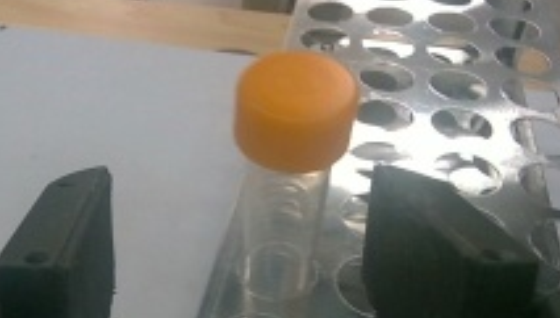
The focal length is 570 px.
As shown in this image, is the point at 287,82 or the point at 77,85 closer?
the point at 287,82

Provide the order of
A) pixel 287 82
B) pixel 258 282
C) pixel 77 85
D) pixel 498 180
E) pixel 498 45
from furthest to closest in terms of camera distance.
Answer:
pixel 77 85 > pixel 498 45 > pixel 498 180 > pixel 258 282 > pixel 287 82

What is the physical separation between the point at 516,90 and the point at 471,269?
0.148 meters

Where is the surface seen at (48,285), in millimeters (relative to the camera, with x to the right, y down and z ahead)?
(-30, 16, 69)

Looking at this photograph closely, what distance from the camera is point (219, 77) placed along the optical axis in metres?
0.341

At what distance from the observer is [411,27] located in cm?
24.1

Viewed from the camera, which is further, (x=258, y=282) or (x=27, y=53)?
(x=27, y=53)

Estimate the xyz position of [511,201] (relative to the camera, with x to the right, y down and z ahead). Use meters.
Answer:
(0.062, 0.012, 0.165)

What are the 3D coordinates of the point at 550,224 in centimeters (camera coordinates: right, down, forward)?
(6.9, 1.8, 15.8)

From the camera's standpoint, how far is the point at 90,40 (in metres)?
0.362

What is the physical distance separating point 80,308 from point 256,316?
0.058 m

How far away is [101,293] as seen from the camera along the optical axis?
90mm

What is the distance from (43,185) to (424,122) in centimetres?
17.2

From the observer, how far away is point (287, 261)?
0.121 meters

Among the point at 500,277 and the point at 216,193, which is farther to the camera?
the point at 216,193

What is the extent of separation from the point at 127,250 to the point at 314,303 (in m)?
0.123

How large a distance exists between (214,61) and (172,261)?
159 mm

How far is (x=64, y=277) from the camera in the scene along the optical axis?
0.229 ft

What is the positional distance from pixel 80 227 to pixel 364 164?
10.7cm

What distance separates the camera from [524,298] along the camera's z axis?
7.8 cm

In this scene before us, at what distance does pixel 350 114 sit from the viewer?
0.098 meters

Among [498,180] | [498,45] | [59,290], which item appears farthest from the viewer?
[498,45]

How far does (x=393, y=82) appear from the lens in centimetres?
20.9
